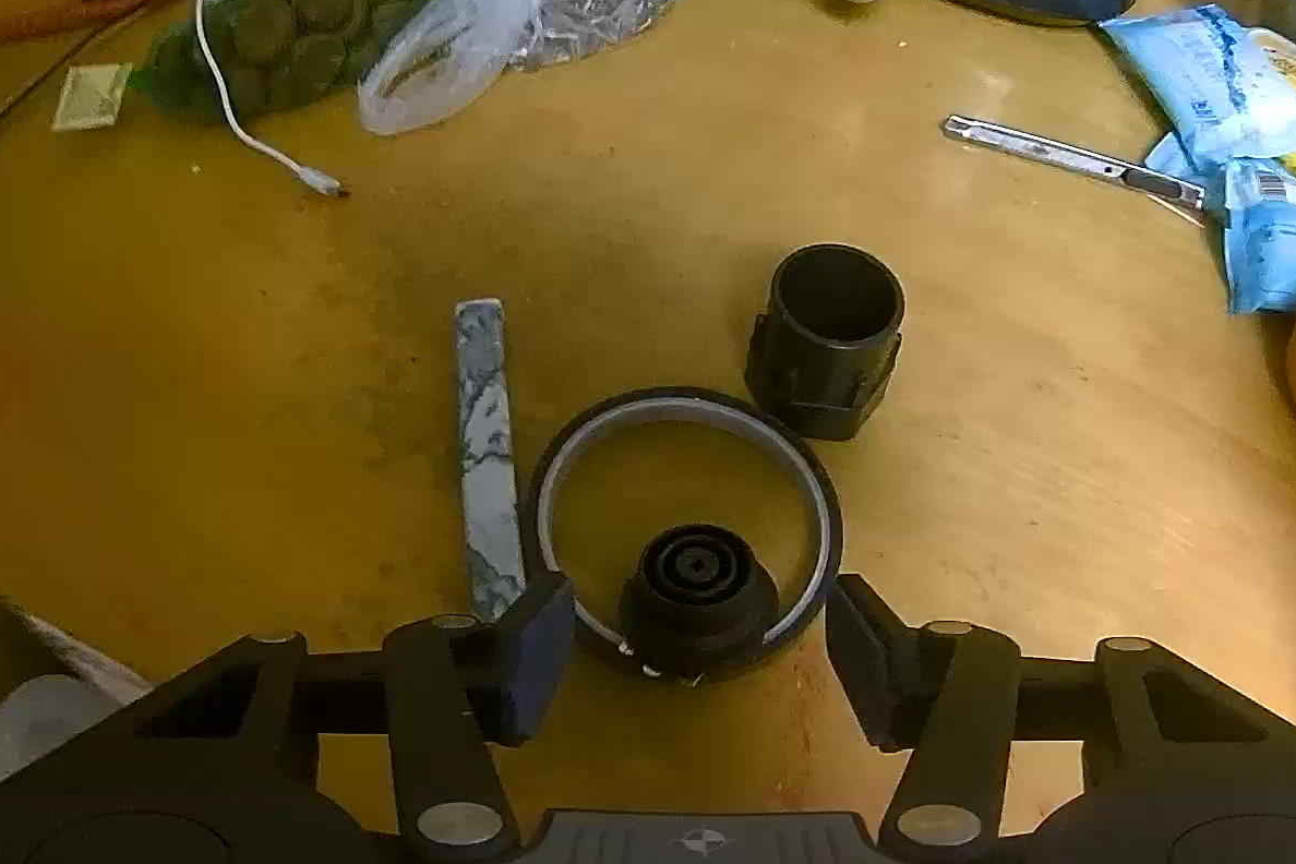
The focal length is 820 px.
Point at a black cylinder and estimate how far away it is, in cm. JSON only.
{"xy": [822, 350], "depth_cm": 21.7}
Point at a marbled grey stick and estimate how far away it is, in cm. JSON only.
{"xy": [489, 464], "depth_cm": 23.4}
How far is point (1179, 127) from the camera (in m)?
0.338
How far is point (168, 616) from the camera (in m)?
0.209
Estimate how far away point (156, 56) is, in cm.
31.6
